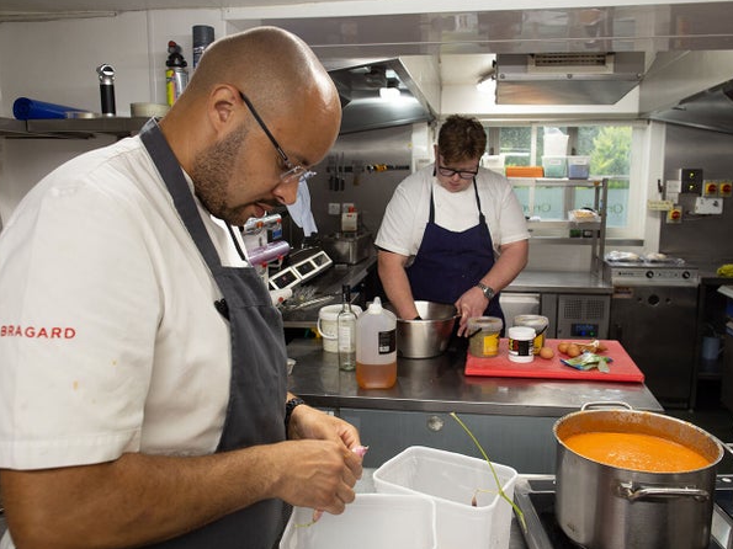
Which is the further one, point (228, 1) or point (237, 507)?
point (228, 1)

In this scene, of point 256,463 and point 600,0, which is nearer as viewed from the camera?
point 256,463

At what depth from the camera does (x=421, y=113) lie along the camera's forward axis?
5312 millimetres

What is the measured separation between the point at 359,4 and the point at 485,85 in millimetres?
3442

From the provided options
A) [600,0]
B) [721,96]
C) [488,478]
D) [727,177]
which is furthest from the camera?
[727,177]

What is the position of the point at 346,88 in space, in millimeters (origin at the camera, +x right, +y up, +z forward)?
(-128, 1236, 3887)

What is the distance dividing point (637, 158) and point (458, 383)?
4.29 meters

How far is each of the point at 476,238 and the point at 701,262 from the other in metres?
3.29

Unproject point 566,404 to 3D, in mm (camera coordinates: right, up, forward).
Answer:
(664, -432, 1912)

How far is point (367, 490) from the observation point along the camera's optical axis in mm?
1339

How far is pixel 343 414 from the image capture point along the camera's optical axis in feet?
6.76

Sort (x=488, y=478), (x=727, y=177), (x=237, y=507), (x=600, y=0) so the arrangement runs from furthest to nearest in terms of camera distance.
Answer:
(x=727, y=177), (x=600, y=0), (x=488, y=478), (x=237, y=507)

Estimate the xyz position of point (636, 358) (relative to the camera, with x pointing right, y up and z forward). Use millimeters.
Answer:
(2141, -669, 4539)

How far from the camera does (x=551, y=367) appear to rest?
2.18 m

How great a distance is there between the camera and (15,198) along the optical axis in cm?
248

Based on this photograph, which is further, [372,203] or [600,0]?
[372,203]

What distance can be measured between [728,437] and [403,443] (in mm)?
2992

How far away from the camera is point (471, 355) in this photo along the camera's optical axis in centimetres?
231

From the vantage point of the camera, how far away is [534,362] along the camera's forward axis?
2.23m

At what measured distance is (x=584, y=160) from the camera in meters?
4.74

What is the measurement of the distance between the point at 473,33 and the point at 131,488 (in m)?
2.18

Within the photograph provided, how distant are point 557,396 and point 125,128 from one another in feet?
5.82

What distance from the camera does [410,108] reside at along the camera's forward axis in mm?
5071
